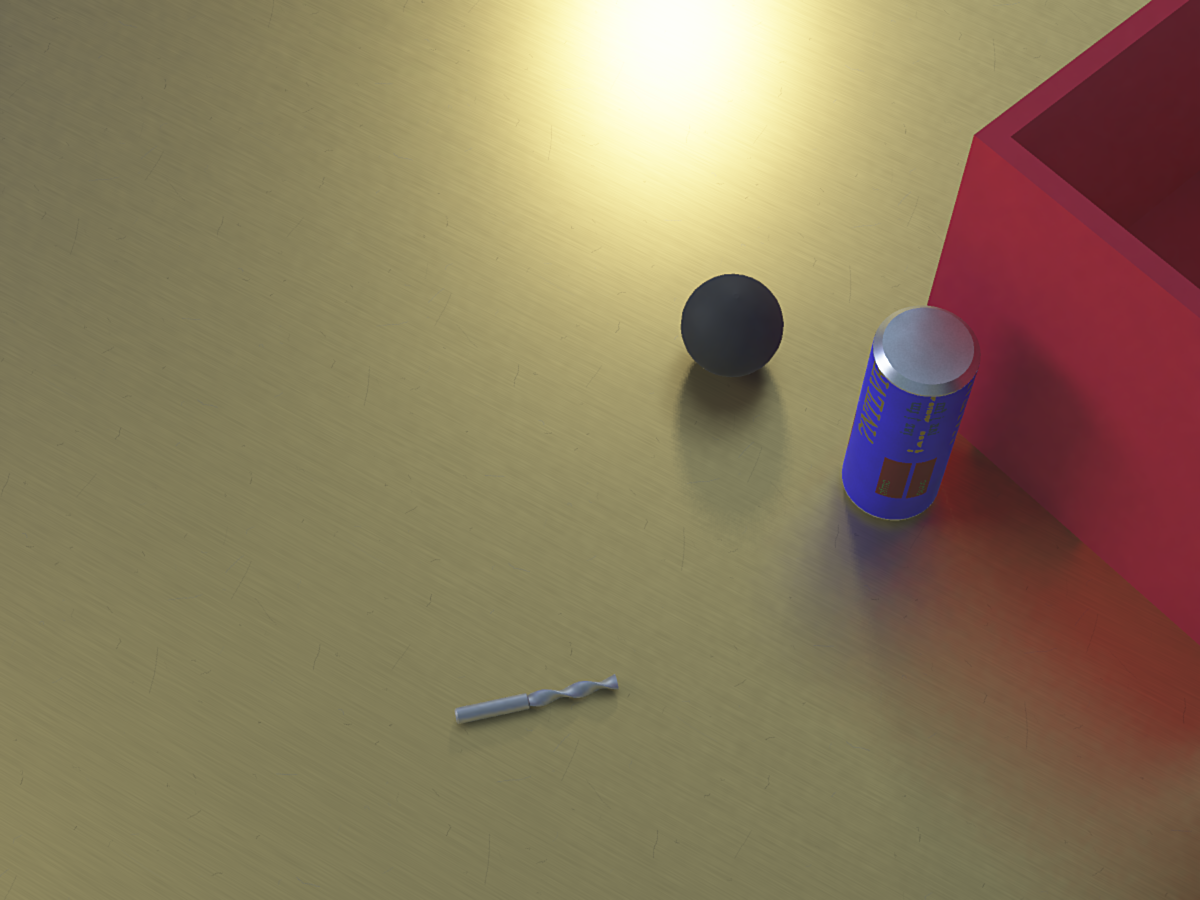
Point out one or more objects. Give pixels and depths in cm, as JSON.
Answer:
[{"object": "can", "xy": [909, 411], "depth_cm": 105.6}]

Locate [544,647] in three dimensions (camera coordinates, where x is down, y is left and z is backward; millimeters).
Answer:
(102, 29, -1111)

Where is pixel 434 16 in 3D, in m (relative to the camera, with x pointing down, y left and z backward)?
(-0.268, 0.102, -1.327)

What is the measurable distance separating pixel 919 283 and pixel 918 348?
19.1 cm

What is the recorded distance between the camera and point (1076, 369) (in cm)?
105.8

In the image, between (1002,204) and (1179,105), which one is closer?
(1002,204)

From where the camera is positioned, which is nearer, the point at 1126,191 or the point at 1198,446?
the point at 1198,446

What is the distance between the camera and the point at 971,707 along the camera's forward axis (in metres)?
1.10

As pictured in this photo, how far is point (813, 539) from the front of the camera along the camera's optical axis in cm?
114.7

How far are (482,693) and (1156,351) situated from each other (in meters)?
0.38

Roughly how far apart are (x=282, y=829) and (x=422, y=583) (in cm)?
15.0

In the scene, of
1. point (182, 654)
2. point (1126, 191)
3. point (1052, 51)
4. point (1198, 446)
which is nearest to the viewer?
point (1198, 446)

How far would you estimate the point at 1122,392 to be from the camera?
3.410ft

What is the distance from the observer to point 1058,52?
4.346 ft

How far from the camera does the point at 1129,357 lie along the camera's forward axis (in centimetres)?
101.8

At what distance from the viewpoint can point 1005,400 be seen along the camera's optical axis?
112.6 centimetres

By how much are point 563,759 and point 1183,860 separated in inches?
12.24

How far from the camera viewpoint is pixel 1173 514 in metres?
1.07
